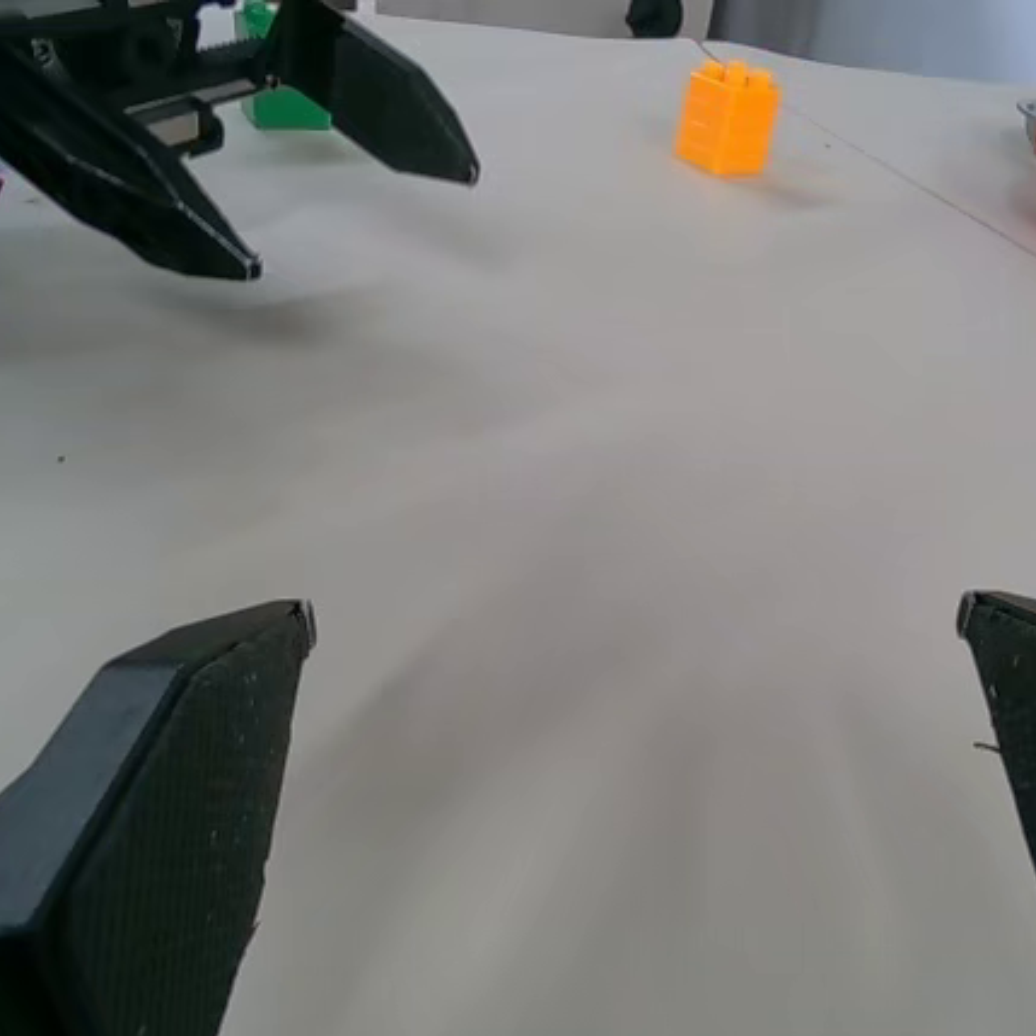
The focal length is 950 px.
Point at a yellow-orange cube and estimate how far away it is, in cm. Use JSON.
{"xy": [735, 102], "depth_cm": 43.4}
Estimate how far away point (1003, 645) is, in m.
0.097
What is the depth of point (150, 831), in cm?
6.5
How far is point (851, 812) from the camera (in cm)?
15.4
